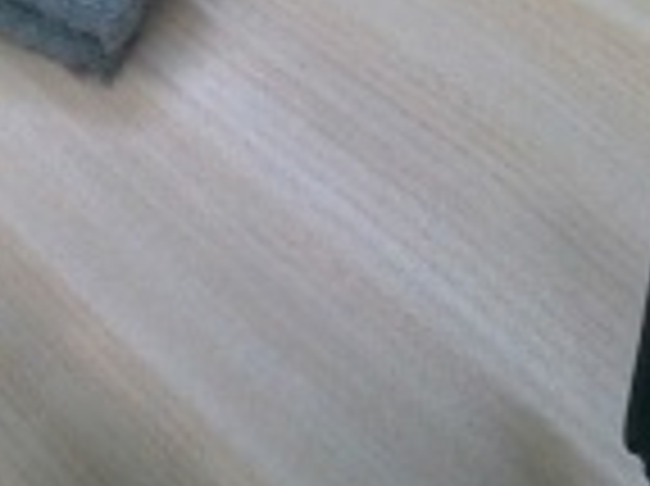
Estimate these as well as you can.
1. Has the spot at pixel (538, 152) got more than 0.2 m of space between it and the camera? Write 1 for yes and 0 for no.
0
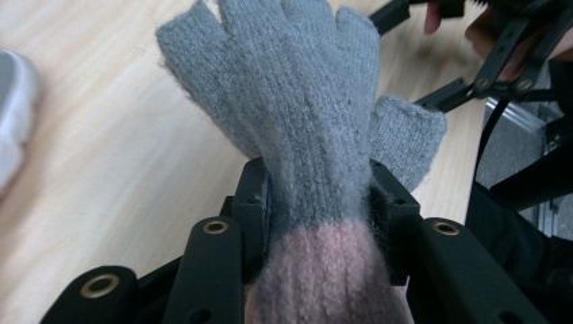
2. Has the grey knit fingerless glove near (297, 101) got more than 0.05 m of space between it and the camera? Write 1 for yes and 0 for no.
1
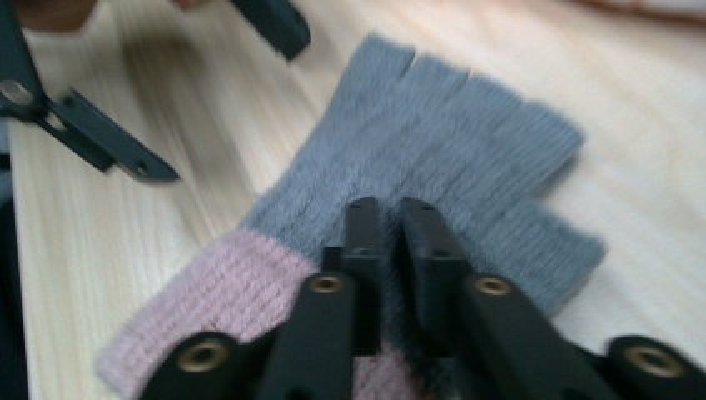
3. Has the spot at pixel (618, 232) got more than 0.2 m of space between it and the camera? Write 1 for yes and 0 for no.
0
